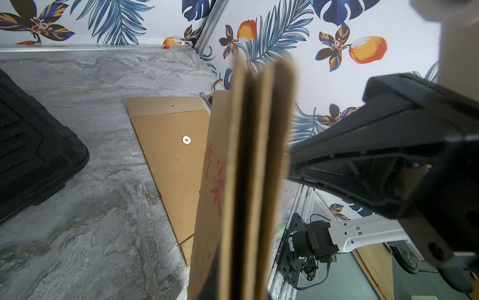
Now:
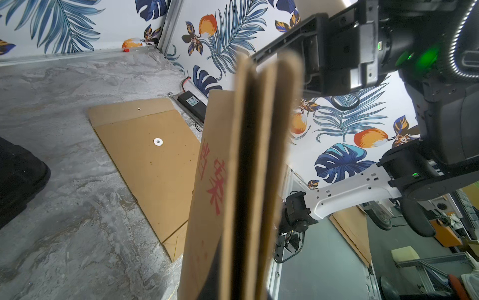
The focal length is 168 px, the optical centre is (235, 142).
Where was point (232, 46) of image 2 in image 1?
[269, 53]
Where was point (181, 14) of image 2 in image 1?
[222, 17]
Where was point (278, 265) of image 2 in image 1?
[293, 290]
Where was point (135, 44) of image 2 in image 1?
[175, 42]
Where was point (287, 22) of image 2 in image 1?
[333, 35]
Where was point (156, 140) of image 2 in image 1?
[185, 138]
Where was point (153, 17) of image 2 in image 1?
[196, 18]
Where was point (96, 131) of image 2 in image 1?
[132, 121]
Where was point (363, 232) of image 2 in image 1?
[387, 273]
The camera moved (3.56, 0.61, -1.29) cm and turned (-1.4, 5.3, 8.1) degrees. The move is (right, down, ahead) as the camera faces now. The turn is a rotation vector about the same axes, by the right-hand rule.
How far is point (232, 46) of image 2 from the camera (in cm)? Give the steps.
In image 1: (269, 53)
Lens distortion: small, but non-square pixels can throw off triangulation
Depth by eye ~ 66.0 cm
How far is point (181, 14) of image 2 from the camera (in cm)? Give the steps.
In image 1: (222, 17)
Lens distortion: small, but non-square pixels can throw off triangulation
Depth by eye ~ 68.3 cm
